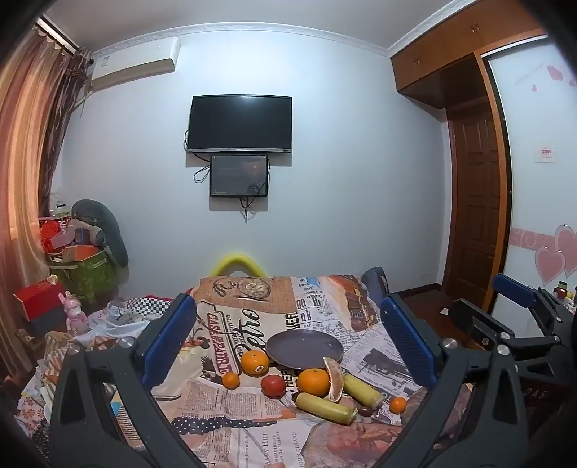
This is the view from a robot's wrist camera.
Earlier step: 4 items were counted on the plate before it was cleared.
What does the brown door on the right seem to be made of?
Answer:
Wood
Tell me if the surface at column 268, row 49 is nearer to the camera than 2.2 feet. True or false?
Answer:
false
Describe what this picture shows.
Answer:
A gripper's two jaws reach toward a newspaper-print covered surface holding a dark round plate and several fruit and vegetable items, in a room with screens on a pale wall.
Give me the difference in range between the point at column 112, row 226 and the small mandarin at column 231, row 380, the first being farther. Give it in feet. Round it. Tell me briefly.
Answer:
Estimated 3 feet.
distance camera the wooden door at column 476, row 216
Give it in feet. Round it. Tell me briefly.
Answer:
Maybe 5 feet.
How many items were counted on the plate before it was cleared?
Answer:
4 items
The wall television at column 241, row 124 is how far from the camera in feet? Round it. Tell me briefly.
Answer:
Its depth is about 5 feet.
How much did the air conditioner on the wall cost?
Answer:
I can't tell its price from the photo.
